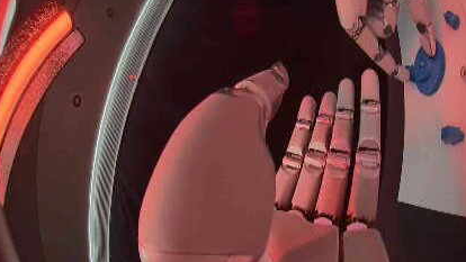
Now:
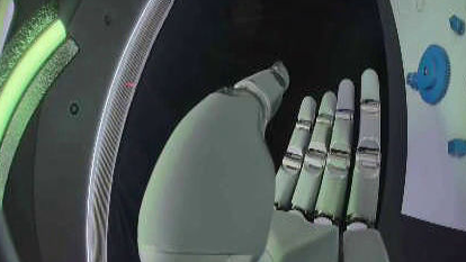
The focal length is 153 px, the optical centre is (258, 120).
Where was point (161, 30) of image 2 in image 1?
[163, 24]
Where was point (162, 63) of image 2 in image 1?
[164, 56]
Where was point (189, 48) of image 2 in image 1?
[191, 42]
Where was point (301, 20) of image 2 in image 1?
[303, 16]
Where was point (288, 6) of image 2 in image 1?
[290, 1]
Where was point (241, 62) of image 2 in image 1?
[243, 56]
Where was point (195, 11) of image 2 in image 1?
[197, 5]
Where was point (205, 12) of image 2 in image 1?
[207, 6]
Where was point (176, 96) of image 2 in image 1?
[178, 88]
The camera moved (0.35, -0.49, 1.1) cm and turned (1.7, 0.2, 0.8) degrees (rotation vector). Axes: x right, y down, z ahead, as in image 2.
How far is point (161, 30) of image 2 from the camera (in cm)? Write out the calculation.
Match in image 1: (163, 24)
Lens distortion: too large to triangulate
Depth: about 114.1 cm
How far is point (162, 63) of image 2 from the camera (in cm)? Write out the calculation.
Match in image 1: (164, 56)
Lens distortion: too large to triangulate
Depth: about 94.6 cm
